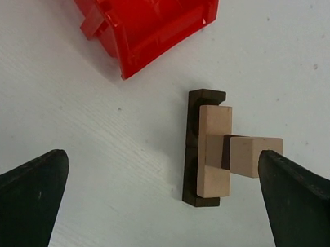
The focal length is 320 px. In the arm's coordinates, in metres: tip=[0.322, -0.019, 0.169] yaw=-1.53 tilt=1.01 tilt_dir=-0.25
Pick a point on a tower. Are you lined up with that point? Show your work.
Tower: at (213, 150)
Going straight down, the gripper lands at: (91, 161)
Offset right in the image ≈ 0.102 m
Offset up in the image ≈ 0.011 m
Image right, in the arm's axes = (cos(yaw), sin(yaw)) = (cos(-1.53), sin(-1.53)) = (0.041, -0.999)
Image up, in the arm's axes = (-sin(yaw), cos(yaw)) = (0.999, 0.041)
Move = offset right × image right + offset up × image up = 0.102 × (0.041, -0.999) + 0.011 × (0.999, 0.041) = (0.015, -0.101) m
New position = tip + move = (0.322, -0.019) + (0.015, -0.101) = (0.337, -0.120) m
Distance to move = √(0.015² + (-0.101)²) = 0.102 m
Lined up (within 0.02 m)? 0.102 ≥ 0.02, so no
